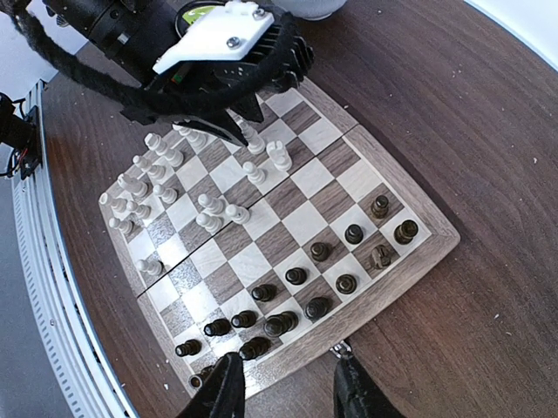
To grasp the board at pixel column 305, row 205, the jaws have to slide right.
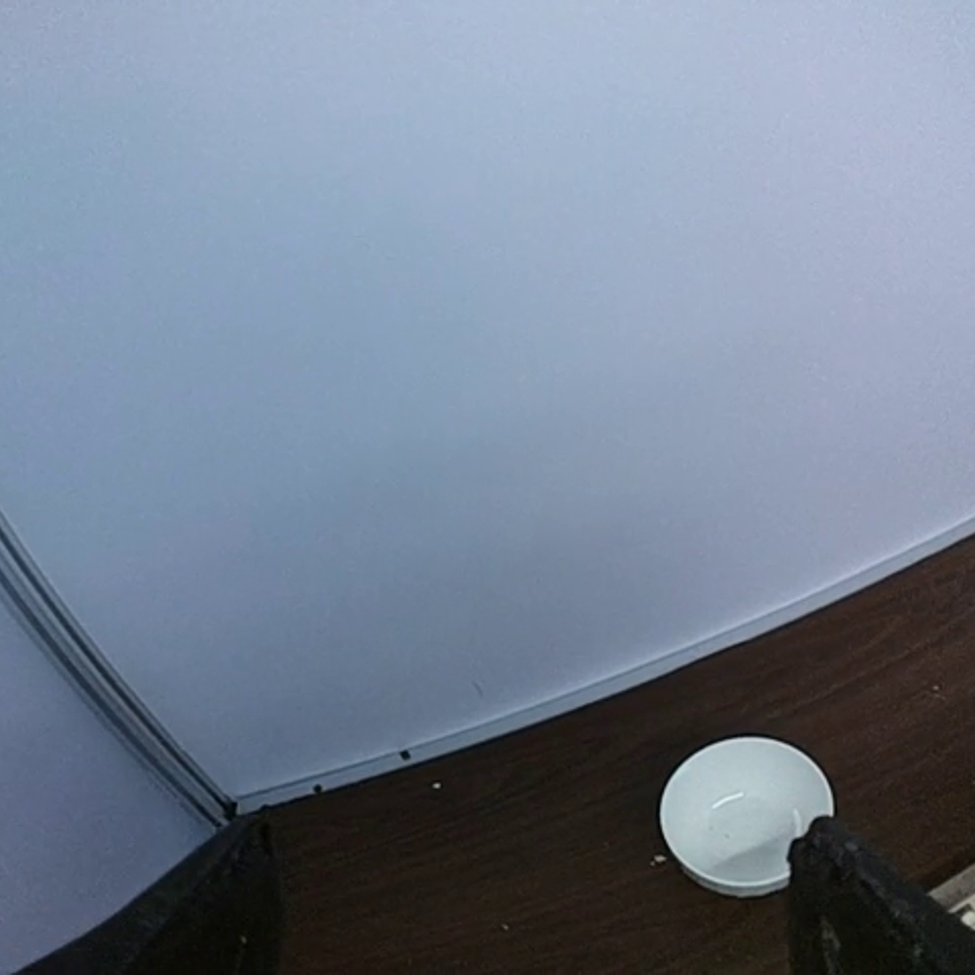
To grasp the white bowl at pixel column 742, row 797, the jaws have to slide right.
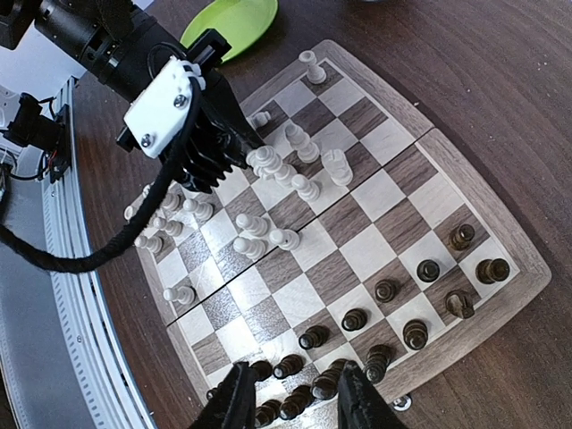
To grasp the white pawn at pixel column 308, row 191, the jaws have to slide right.
